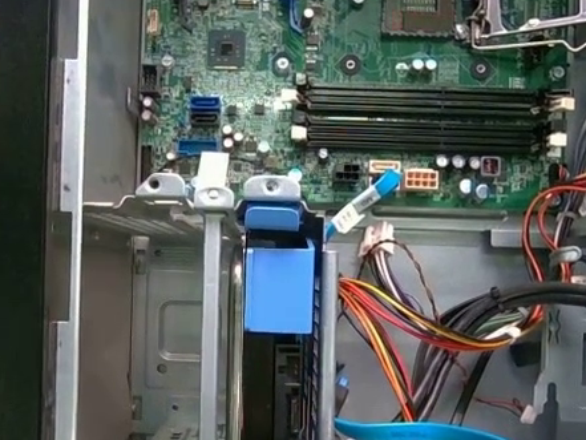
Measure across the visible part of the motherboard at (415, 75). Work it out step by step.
Physical size: about 24.3 cm
Edge pixels: (143, 72), (565, 78)
Size in the image = sqrt((565 - 143)^2 + (78 - 72)^2) = 422 px
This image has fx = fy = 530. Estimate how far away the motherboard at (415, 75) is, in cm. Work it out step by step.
Distance = focal length * physical size / size in the image = 530 * 24.3 / 422 = 30.5 cm
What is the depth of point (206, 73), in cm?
30.4
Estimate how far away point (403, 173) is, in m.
0.297
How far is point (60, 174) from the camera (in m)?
0.153
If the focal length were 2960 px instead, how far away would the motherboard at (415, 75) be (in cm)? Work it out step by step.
Distance = focal length * physical size / size in the image = 2960 * 24.3 / 422 = 170.4 cm
